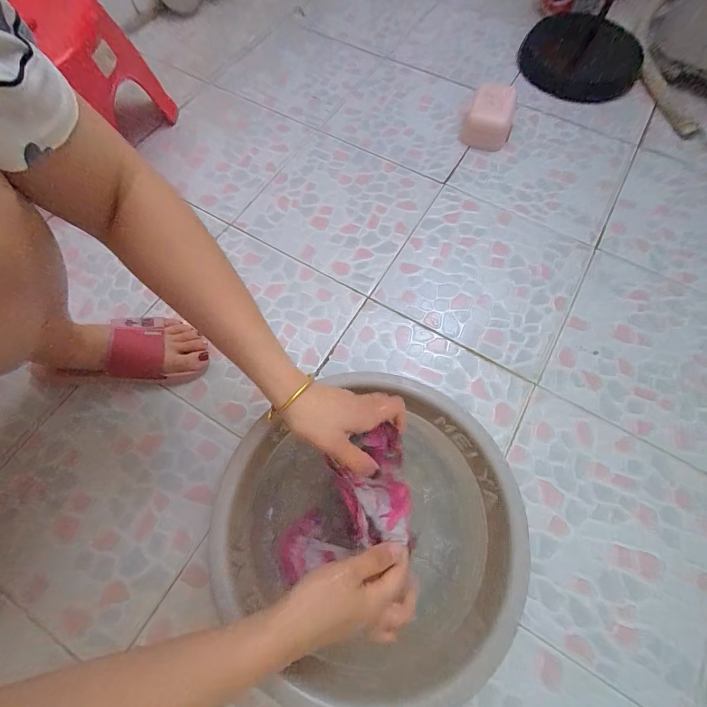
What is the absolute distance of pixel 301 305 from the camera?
55.8 centimetres

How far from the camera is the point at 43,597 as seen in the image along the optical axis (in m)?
0.410

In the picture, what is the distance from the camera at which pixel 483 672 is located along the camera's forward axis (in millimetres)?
296

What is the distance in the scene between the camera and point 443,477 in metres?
0.430

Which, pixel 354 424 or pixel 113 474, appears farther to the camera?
pixel 113 474

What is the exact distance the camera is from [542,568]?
41.8cm

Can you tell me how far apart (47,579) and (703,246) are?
1.104 meters

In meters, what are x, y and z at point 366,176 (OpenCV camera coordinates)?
(0.026, -0.343, 0.650)

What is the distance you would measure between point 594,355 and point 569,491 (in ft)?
0.695

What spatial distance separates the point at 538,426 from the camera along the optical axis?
0.484 meters

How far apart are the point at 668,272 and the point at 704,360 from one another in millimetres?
159

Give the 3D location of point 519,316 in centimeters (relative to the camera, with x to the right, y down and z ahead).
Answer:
(26.9, -6.0, 54.3)

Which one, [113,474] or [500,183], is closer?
[113,474]

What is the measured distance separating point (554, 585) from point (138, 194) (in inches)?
23.58

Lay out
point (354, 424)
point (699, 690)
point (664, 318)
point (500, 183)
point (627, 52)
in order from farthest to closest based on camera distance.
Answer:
point (627, 52)
point (500, 183)
point (664, 318)
point (699, 690)
point (354, 424)

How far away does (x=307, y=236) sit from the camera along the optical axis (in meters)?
0.605

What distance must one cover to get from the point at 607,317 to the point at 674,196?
301 millimetres

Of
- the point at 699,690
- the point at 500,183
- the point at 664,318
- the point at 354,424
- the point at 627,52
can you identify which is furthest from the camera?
the point at 627,52

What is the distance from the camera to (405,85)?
71.8 cm

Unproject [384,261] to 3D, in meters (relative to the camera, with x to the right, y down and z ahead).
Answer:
(0.055, -0.162, 0.589)

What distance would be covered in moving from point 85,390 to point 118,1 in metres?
0.874

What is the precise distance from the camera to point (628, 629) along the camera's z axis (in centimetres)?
39.6

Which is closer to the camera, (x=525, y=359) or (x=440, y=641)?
(x=440, y=641)
